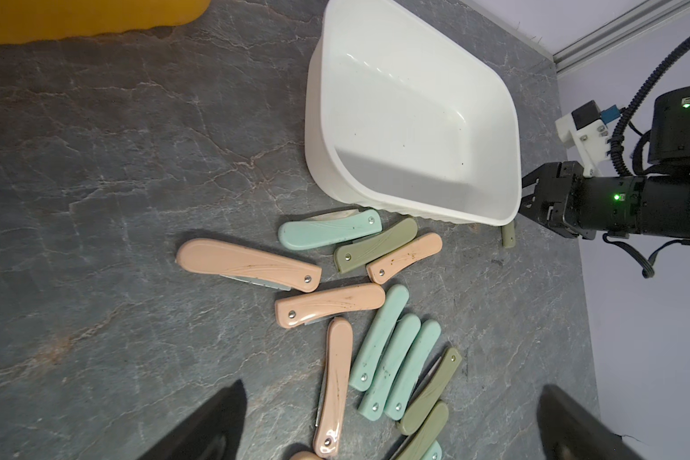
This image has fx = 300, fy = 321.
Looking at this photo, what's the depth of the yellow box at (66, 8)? 15 cm
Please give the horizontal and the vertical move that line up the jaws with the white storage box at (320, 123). Left by 4 cm / up by 6 cm
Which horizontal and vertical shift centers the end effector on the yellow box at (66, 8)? Left by 16 cm / up by 12 cm
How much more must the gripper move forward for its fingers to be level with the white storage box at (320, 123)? 15 cm
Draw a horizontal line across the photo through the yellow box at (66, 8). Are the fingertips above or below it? Below
